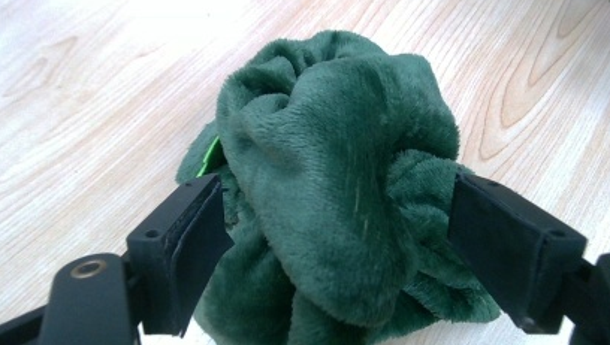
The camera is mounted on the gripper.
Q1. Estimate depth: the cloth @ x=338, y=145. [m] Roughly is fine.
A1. 0.09

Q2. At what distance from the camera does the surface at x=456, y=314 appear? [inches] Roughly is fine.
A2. 6

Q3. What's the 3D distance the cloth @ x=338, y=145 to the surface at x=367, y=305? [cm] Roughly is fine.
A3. 4

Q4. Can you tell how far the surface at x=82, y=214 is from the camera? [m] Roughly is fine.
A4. 0.19

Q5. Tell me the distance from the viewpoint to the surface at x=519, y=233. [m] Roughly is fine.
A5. 0.07

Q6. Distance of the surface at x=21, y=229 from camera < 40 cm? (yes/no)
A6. yes

